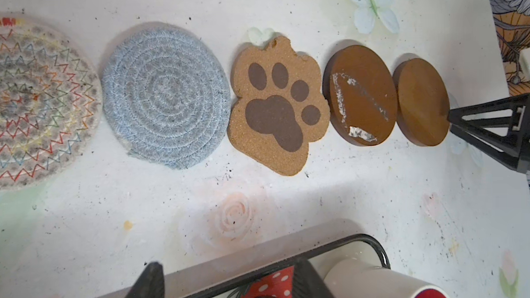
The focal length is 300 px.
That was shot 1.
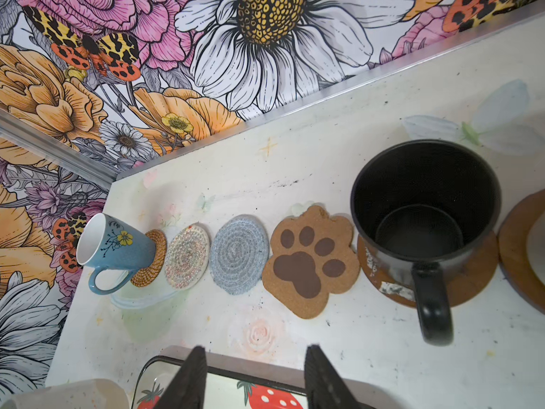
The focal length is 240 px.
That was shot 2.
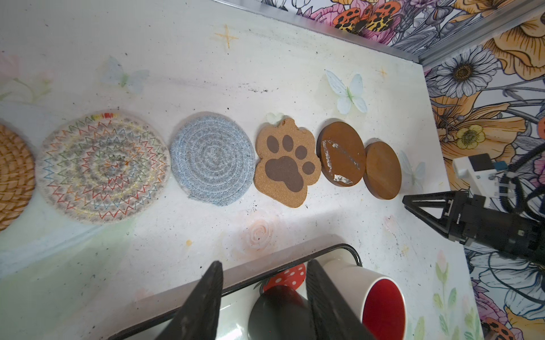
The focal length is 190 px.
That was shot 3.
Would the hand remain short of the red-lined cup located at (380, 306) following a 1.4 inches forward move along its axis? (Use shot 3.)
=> Yes.
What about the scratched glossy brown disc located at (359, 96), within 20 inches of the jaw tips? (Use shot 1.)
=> Yes.
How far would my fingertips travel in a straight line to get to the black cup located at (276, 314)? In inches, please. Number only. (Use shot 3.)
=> 6.0
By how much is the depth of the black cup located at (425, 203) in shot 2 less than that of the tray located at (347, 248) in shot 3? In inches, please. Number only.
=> 2.9
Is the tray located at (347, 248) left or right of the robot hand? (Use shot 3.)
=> right
